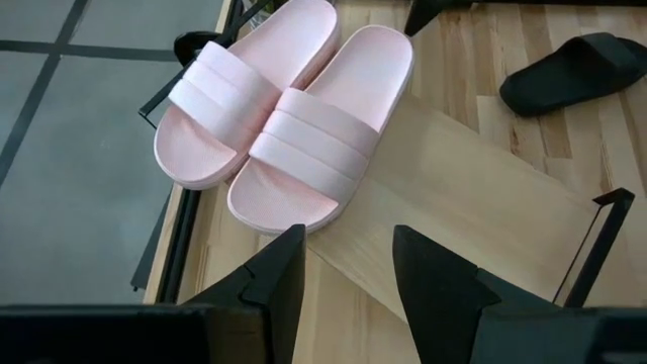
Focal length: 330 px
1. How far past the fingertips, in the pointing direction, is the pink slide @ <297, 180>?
6.5 in ahead.
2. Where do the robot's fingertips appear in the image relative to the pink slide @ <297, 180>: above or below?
In the image, the robot's fingertips are below the pink slide @ <297, 180>.
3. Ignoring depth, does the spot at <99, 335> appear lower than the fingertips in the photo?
Yes.
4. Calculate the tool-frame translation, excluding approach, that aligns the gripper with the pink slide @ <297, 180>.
It's 1.4 in left and 1.4 in down.
